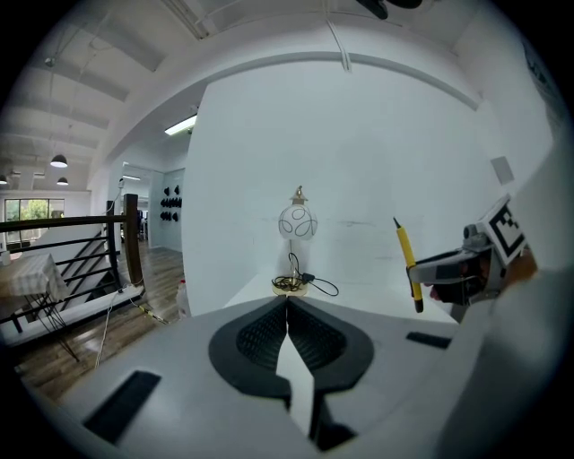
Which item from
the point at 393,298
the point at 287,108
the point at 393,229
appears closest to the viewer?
the point at 393,298

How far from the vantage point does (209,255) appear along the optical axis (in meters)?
0.739

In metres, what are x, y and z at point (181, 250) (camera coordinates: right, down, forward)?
(-3.053, 0.625, 3.328)

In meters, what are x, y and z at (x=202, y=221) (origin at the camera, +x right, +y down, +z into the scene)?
(-0.506, -0.043, 0.733)

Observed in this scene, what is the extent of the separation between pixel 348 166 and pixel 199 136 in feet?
3.082

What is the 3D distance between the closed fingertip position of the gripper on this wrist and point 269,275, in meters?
0.587

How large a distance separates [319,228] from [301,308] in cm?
54.3

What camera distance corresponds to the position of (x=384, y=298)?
45.5cm

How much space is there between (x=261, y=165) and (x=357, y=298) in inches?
29.54

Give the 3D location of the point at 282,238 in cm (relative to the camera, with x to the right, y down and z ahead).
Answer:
(-2.3, 4.3, 64.4)

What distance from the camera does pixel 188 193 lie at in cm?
74.4

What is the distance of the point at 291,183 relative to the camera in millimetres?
615

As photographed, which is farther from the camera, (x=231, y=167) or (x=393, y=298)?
(x=231, y=167)

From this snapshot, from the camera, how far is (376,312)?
380mm

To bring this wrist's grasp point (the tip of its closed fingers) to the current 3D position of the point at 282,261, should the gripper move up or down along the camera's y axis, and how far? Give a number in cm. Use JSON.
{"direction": "down", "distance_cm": 10.5}

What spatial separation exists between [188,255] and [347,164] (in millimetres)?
1068

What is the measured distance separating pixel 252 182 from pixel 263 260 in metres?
0.400

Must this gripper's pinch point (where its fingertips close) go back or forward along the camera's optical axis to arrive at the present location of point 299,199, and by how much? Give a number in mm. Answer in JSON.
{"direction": "forward", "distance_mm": 342}

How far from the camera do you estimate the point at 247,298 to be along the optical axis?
18.04 inches

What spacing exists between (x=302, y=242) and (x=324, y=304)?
1.776 feet

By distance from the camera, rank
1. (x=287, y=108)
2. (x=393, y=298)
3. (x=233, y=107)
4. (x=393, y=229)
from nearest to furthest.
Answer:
1. (x=393, y=298)
2. (x=393, y=229)
3. (x=287, y=108)
4. (x=233, y=107)

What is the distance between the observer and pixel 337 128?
0.552 metres

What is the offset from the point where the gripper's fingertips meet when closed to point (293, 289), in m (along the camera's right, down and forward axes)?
(0.019, 0.186, 0.401)

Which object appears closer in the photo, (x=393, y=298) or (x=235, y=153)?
(x=393, y=298)

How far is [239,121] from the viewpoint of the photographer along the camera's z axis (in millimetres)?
645

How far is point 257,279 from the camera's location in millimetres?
617

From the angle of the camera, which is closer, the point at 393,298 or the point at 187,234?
the point at 393,298
